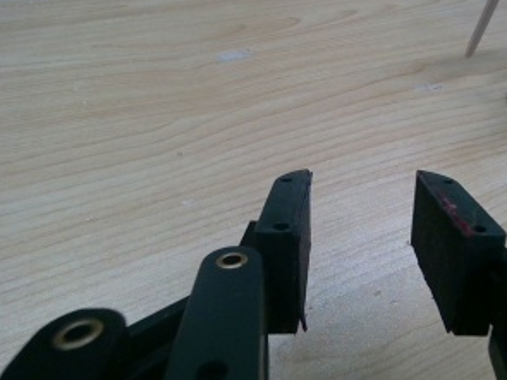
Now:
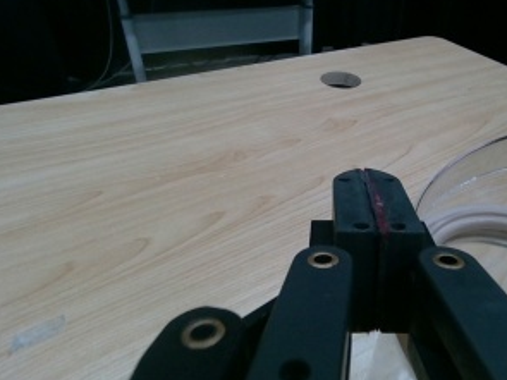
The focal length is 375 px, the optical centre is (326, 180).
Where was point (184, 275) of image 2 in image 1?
[334, 40]
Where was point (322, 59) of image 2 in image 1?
out of view
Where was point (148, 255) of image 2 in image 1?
[301, 26]
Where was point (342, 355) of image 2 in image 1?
on the gripper
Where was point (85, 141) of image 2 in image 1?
out of view
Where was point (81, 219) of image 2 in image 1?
[240, 3]
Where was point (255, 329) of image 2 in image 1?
on the gripper
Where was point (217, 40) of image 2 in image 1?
out of view
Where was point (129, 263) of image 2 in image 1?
[288, 30]
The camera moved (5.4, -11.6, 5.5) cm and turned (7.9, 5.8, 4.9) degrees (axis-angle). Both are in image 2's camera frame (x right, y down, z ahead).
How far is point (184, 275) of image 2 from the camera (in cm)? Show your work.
Same point in image 1: (334, 40)
Lens distortion: small
Without the rotation = (334, 40) rotated by (-7.9, -5.8, -4.9) degrees = (287, 97)
Disparity in y = 97 - 275 = -178 px
Pixels from centre = 97 - 180 = -83 px
Depth = (focal length · move down - pixels from centre · move ahead) / disparity = (375 · (-11.6) - (-83) · 5.5) / (-178) = (-4350 - (-456.5)) / (-178) = -3893.5 / (-178) = 21.9 cm
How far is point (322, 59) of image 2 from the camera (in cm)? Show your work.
Same point in image 1: out of view, so can't triangulate
Depth by eye ≈ 49.4 cm
